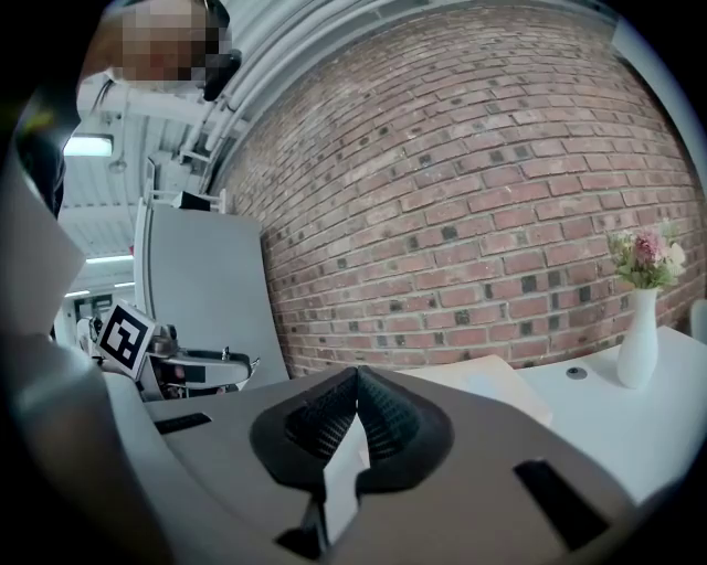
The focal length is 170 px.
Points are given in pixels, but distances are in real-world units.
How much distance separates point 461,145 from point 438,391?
622 millimetres

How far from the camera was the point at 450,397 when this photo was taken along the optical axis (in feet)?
0.205

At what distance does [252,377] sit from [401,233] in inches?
33.64

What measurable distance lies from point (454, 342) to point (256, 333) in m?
0.804

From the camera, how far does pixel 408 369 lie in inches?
20.78

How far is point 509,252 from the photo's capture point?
0.344m

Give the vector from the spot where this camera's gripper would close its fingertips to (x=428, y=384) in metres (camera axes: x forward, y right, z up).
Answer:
(-0.030, 0.045, 0.001)

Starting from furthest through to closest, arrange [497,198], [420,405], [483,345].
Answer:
[483,345], [497,198], [420,405]

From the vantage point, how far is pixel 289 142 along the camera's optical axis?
718 millimetres

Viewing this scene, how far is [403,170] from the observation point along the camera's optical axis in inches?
18.13

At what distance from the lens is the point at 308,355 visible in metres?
0.784

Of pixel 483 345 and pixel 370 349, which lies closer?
pixel 483 345

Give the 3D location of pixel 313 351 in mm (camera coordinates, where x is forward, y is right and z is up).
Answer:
(762, -207, -317)

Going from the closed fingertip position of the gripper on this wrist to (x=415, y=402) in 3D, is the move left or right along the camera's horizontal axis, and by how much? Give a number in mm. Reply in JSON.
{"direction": "right", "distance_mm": 33}

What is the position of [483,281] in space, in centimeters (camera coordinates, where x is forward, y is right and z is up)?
(39.0, 34.9, 1.2)

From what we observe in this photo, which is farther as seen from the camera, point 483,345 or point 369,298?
point 369,298

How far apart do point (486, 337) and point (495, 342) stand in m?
0.033

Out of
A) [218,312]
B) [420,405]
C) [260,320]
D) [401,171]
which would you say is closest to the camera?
[420,405]

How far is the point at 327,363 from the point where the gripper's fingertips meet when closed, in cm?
69.9

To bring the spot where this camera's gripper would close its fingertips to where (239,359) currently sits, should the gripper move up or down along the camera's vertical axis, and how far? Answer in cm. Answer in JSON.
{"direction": "down", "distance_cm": 4.9}

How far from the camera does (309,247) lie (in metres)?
0.698

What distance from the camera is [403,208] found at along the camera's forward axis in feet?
1.570

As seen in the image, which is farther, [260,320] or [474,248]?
[260,320]

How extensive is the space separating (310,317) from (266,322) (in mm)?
237

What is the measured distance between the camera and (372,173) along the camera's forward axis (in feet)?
1.686

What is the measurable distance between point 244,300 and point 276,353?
1.016 feet

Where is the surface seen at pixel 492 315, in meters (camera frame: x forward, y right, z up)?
(0.384, 0.379, -0.080)
